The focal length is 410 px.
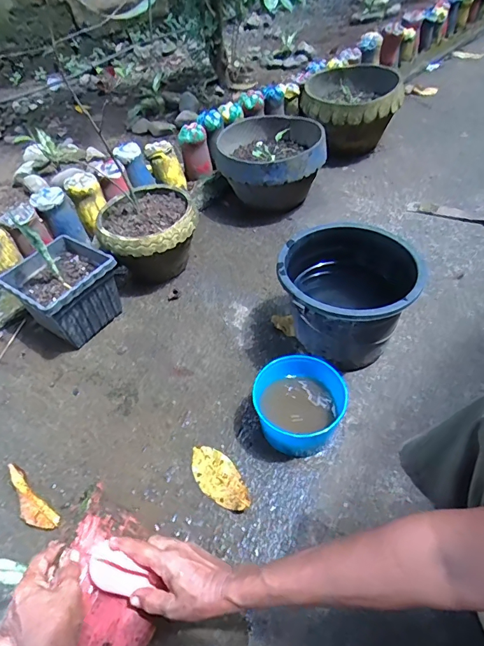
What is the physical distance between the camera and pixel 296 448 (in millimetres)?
770

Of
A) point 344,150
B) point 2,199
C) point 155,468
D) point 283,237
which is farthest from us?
point 2,199

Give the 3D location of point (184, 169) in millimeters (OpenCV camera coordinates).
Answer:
(-192, -510, 1374)

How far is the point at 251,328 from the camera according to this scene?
98.2cm

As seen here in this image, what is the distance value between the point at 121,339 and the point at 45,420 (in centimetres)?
24.5

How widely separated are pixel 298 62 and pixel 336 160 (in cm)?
123.0

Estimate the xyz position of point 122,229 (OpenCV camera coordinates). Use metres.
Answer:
(-0.295, -0.232, 1.020)

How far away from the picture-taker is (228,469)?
0.75 metres

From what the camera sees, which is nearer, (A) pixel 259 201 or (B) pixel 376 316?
(B) pixel 376 316

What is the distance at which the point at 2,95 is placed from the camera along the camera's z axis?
2.31 m

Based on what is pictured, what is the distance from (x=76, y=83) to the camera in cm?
230.8

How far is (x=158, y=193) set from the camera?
112.9cm

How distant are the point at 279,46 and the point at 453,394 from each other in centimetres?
243.9

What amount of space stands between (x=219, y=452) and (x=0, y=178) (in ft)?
5.01

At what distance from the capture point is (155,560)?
0.45m

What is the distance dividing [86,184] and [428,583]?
1182 mm

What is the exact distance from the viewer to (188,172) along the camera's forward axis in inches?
54.13

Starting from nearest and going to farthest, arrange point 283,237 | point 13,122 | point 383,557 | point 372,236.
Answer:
point 383,557
point 372,236
point 283,237
point 13,122

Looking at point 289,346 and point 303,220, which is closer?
point 289,346

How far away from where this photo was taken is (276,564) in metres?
0.41

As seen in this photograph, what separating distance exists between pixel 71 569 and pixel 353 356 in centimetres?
60.1

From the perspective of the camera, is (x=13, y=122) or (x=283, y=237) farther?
(x=13, y=122)

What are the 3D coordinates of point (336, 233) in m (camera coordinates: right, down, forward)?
(0.200, -0.189, 0.872)
